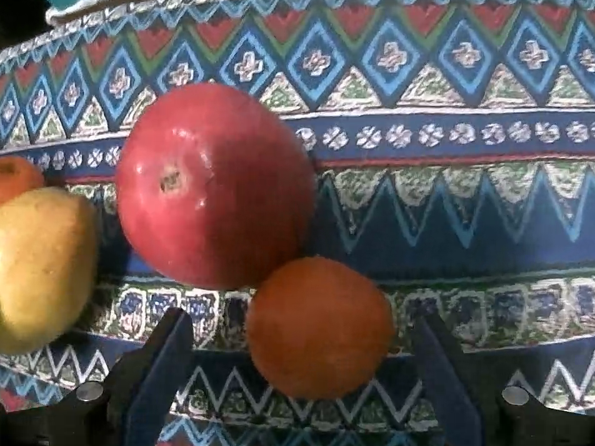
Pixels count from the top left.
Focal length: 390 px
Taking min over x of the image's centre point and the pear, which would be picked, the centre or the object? the object
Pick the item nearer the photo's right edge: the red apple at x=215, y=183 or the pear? the red apple
